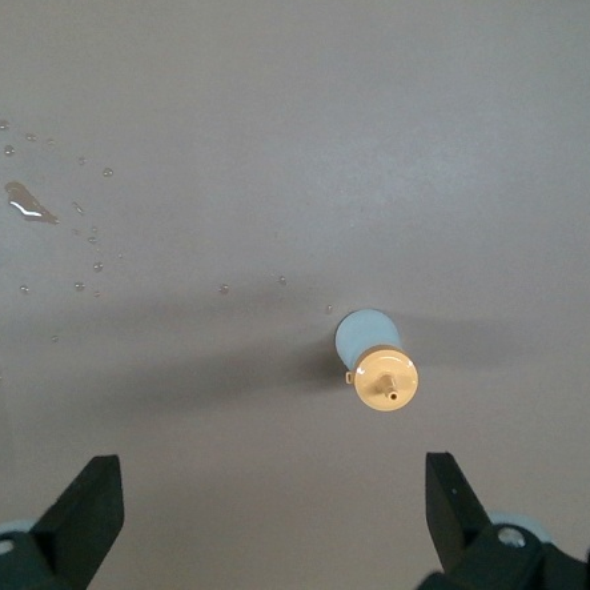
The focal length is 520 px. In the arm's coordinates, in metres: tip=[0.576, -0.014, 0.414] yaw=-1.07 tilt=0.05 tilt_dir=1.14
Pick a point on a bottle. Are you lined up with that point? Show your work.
Bottle: pixel (380, 361)
Going straight down, the gripper lands at: (307, 296)
Gap right in the picture ≈ 0.064 m
Gap up in the picture ≈ -0.036 m
Picture right, in the arm's axes = (cos(yaw), sin(yaw)) = (cos(-1.07), sin(-1.07)) = (0.480, -0.877)
Picture up, in the arm's axes = (-sin(yaw), cos(yaw)) = (0.877, 0.480)
Move = gap right × picture right + gap up × picture up = 0.064 × (0.480, -0.877) + (-0.036) × (0.877, 0.480) = (-0.001, -0.073) m
Target = tip + move = (0.576, -0.014) + (-0.001, -0.073) = (0.575, -0.087) m
Distance to move = √((-0.001)² + (-0.073)²) = 0.073 m
Lined up (within 0.02 m)? 0.073 ≥ 0.02, so no
